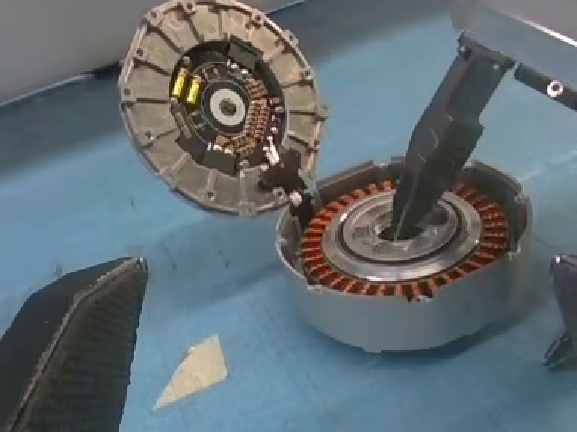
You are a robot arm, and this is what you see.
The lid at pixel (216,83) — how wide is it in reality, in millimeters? 87 mm
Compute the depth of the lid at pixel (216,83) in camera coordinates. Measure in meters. 0.244 m
